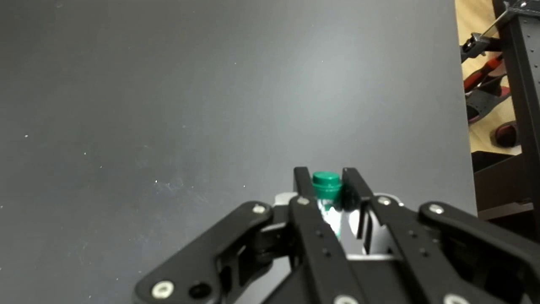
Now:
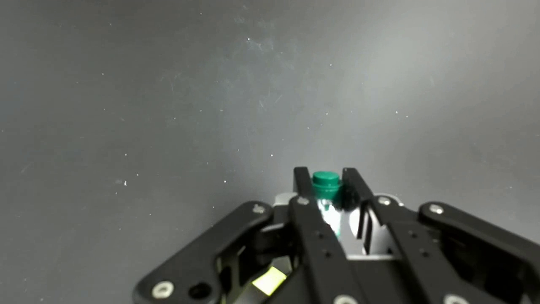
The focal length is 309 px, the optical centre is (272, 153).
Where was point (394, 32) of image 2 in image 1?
[299, 134]
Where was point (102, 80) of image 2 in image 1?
[0, 277]
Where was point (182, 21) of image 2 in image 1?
[81, 181]
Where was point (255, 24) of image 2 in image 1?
[160, 163]
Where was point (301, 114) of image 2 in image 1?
hidden
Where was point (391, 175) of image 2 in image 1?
hidden
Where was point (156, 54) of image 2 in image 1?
[58, 228]
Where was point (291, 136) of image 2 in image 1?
hidden
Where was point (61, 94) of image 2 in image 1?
out of view
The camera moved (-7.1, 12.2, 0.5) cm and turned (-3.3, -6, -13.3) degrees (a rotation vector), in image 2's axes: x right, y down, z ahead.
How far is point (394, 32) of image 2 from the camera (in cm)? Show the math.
In image 1: (299, 134)
Lens distortion: small
With the camera's turn undone = (299, 134) rotated by (3.3, 6, 13.3) degrees = (338, 126)
Disparity in y = 126 - 32 = 94 px
Pixels from centre = 126 - 153 = -27 px
Depth = (focal length * move down - pixels from centre * move ahead) / disparity = (309 * 12.2 - (-27) * 0.5) / 94 = (3769.8 - (-13.5)) / 94 = 3783.3 / 94 = 40.2 cm
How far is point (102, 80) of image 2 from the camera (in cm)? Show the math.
In image 1: (0, 277)
Lens distortion: small
With the camera's turn undone = (0, 277) rotated by (3.3, 6, 13.3) degrees = (39, 192)
Disparity in y = 192 - 80 = 112 px
Pixels from centre = 192 - 153 = 39 px
Depth = (focal length * move down - pixels from centre * move ahead) / disparity = (309 * 12.2 - 39 * 0.5) / 112 = (3769.8 - 19.5) / 112 = 3750.3 / 112 = 33.5 cm
